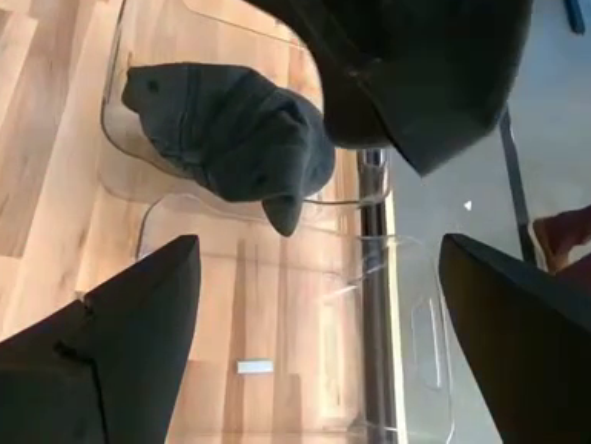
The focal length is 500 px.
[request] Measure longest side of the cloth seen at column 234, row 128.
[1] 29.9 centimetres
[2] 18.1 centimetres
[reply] [2] 18.1 centimetres
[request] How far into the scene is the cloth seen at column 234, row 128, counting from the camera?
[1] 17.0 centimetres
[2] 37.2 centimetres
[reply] [2] 37.2 centimetres
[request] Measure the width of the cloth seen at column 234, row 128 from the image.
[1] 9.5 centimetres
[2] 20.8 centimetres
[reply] [1] 9.5 centimetres
